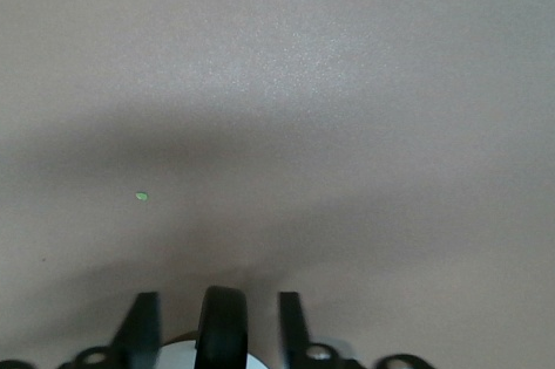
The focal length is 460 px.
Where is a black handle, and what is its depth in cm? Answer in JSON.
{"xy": [221, 348], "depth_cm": 15.2}
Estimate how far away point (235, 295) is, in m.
0.171
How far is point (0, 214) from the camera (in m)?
0.204
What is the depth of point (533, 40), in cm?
20.5
